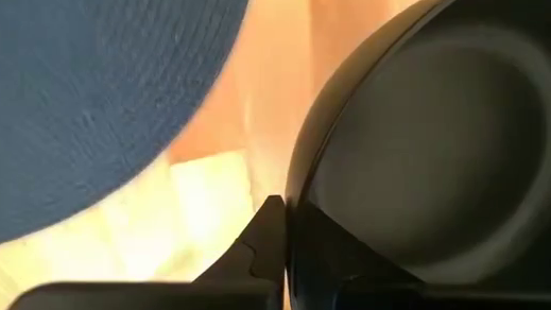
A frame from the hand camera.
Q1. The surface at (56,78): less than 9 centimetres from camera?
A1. no

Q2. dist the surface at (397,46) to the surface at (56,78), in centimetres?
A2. 13.6 centimetres

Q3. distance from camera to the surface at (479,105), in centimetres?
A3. 13.3 centimetres

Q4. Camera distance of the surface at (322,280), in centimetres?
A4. 7.0 centimetres

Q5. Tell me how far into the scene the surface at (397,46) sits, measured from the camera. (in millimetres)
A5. 84 millimetres

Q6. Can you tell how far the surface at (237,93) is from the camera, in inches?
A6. 6.7 inches

